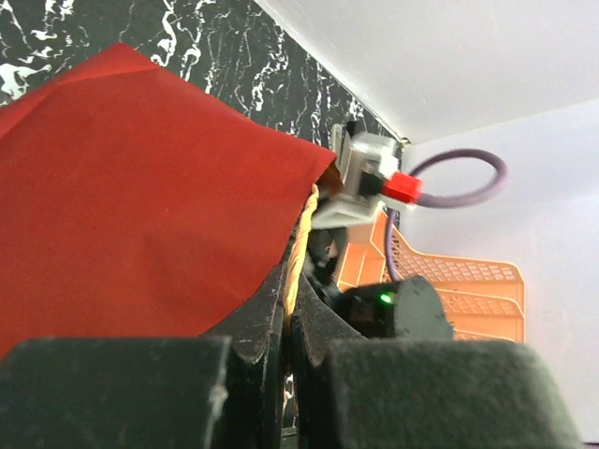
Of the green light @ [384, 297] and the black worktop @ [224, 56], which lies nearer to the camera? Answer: The green light.
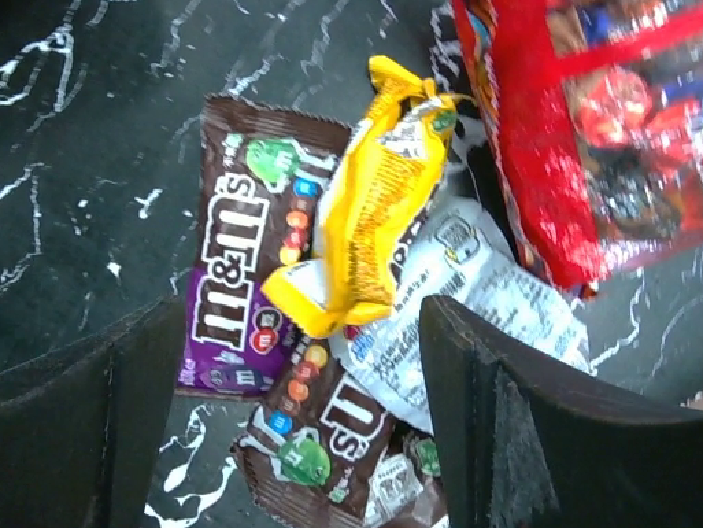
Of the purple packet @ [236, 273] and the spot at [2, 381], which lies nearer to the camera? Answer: The spot at [2, 381].
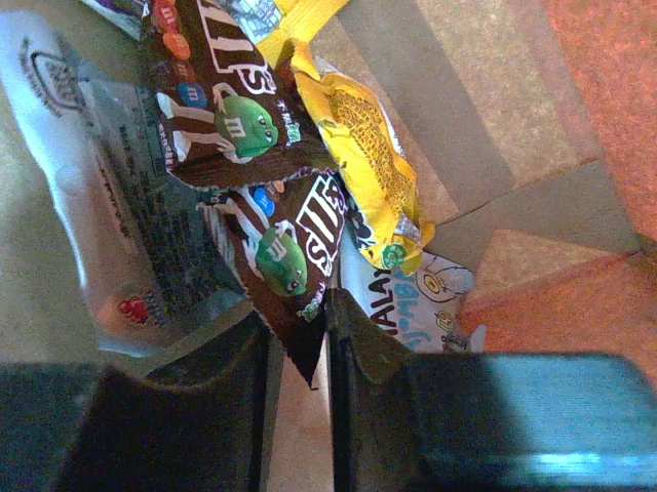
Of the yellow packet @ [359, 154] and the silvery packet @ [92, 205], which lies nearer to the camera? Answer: The silvery packet.
